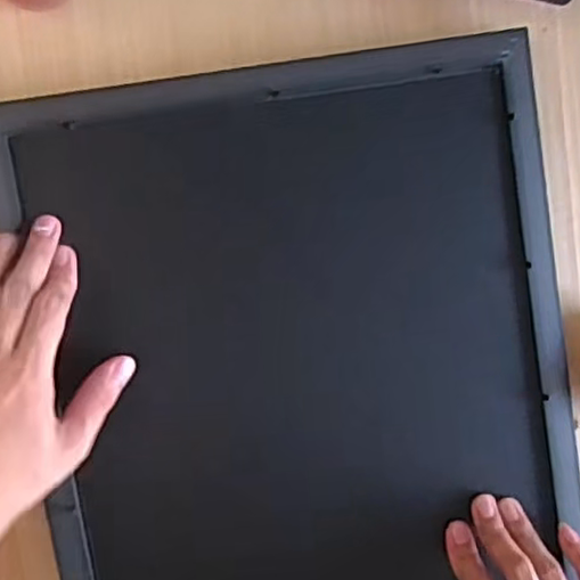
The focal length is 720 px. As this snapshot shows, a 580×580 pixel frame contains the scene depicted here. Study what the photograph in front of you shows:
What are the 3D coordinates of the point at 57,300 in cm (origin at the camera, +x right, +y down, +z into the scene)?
(-13.1, 0.6, 40.4)

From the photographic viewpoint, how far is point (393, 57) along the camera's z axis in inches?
18.56

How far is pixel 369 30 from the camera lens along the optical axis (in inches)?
18.41

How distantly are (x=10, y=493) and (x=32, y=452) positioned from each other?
24mm

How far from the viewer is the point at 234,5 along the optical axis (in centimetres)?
45.6

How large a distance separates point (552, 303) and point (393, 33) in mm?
203

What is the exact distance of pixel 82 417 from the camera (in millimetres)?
415

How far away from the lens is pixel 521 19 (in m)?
0.479

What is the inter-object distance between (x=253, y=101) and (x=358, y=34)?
0.079m

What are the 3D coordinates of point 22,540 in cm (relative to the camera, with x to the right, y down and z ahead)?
(-17.4, 16.3, 46.4)

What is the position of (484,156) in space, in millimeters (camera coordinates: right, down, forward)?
(126, -86, 473)

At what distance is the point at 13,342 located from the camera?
1.283 feet

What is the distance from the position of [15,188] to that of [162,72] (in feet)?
0.385

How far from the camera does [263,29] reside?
462mm

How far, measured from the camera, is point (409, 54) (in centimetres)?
47.1

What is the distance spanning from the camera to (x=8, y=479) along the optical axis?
0.379 metres
